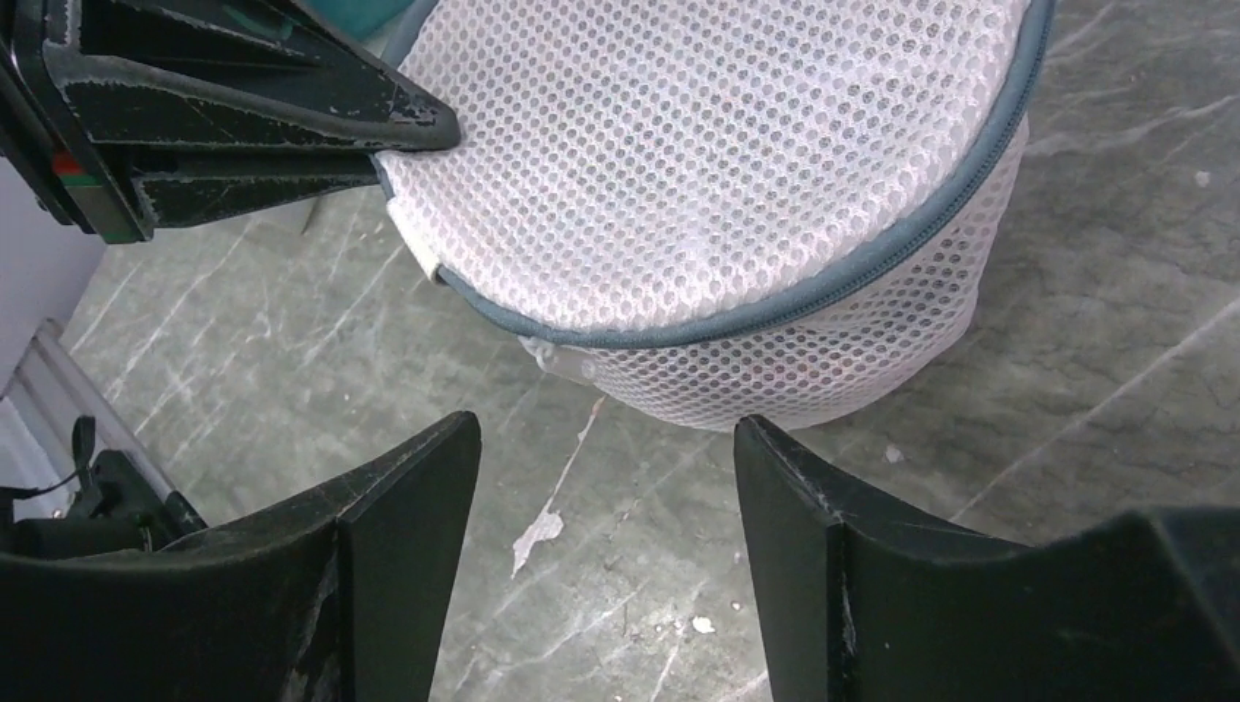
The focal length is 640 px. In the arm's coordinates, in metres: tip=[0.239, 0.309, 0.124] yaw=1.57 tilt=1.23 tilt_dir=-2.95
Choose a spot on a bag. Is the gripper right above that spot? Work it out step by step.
Bag: at (702, 161)
Going straight down, the gripper lands at: (755, 475)
Gap right in the picture ≈ 0.031 m, after correcting for the viewing angle (in raw pixels, the point is left of the landing spot)
Gap up in the picture ≈ 0.056 m
Picture right, in the arm's axes = (cos(yaw), sin(yaw)) = (cos(1.57), sin(1.57)) = (0.001, 1.000)
Picture up, in the arm's axes = (-sin(yaw), cos(yaw)) = (-1.000, 0.001)
Move = gap right * picture right + gap up * picture up = 0.031 * (0.001, 1.000) + 0.056 * (-1.000, 0.001) = (-0.056, 0.031) m
Goal = tip + move = (0.239, 0.309) + (-0.056, 0.031) = (0.183, 0.340) m
Distance to move = sqrt((-0.056)^2 + 0.031^2) = 0.064 m
Lined up (within 0.02 m)? 0.064 >= 0.02, so no
